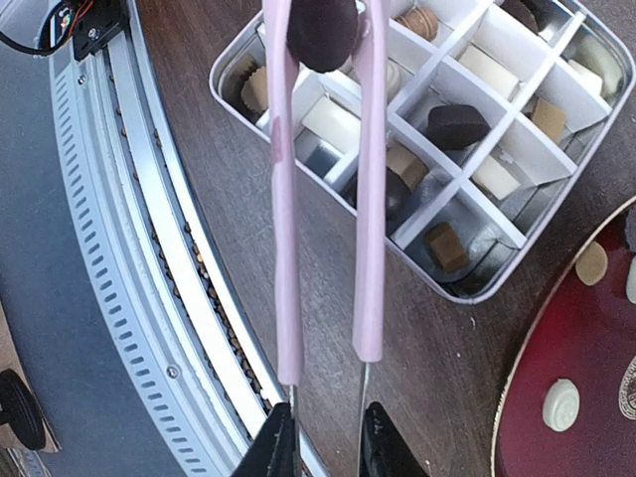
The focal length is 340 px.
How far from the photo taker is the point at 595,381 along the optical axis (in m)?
0.170

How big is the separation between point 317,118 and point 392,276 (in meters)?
0.103

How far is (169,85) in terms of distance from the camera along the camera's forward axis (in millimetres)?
227

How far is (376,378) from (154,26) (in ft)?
1.086

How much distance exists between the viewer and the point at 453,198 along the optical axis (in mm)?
183

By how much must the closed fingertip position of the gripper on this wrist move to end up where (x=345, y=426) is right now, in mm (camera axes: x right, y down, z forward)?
(14, 78, 117)

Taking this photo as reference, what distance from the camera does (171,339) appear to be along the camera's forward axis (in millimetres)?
227

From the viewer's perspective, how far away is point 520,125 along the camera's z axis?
0.458 ft

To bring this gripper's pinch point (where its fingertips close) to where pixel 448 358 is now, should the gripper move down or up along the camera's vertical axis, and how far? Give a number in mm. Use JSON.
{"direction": "down", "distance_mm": 23}

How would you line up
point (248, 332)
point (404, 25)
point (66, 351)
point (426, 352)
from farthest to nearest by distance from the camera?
point (66, 351), point (248, 332), point (426, 352), point (404, 25)

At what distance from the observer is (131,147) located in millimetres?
233

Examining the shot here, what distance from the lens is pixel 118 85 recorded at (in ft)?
0.774

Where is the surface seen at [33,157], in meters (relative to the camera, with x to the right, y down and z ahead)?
(-0.306, -0.083, 0.258)

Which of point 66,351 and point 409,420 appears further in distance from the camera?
point 66,351

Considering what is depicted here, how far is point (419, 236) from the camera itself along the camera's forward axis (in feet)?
0.621

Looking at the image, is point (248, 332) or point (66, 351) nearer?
point (248, 332)

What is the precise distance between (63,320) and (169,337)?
138 millimetres

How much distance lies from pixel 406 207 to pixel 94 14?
0.344 meters

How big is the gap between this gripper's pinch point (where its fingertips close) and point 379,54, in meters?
0.103

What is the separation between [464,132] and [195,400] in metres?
0.258

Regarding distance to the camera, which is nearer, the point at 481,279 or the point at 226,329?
the point at 481,279

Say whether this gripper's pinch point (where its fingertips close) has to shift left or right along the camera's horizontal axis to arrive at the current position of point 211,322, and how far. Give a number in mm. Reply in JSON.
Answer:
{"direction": "left", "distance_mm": 80}

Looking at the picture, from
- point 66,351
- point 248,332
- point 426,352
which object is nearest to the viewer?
point 426,352

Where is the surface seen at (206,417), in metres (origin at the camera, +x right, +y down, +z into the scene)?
(-0.090, 0.141, 0.225)

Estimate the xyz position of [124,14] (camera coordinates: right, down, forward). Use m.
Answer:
(-0.185, -0.207, 0.230)

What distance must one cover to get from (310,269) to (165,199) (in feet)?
0.390

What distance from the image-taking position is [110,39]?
23.7 cm
